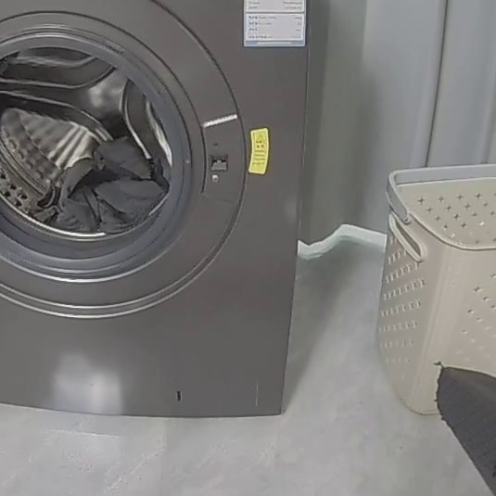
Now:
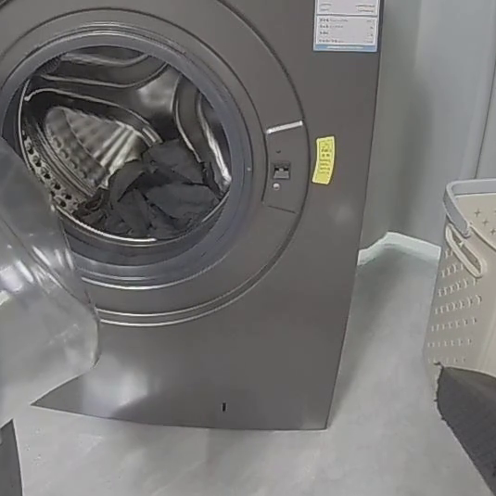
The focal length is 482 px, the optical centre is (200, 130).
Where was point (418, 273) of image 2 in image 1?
[370, 261]
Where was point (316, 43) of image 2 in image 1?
[246, 39]
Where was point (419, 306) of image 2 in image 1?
[371, 293]
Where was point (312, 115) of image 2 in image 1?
[246, 108]
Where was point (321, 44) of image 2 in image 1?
[251, 40]
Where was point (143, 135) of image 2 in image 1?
[95, 134]
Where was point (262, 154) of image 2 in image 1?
[201, 147]
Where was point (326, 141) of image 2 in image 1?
[260, 133]
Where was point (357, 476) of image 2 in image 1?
[312, 459]
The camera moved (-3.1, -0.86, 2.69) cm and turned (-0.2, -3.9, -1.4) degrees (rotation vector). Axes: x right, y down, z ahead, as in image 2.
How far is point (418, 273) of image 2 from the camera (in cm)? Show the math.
Same point in image 1: (370, 261)
Lens distortion: too large to triangulate
Depth by eye ≈ 106.9 cm
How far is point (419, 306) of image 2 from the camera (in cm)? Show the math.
Same point in image 1: (371, 293)
Lens distortion: too large to triangulate
Depth by eye ≈ 95.5 cm
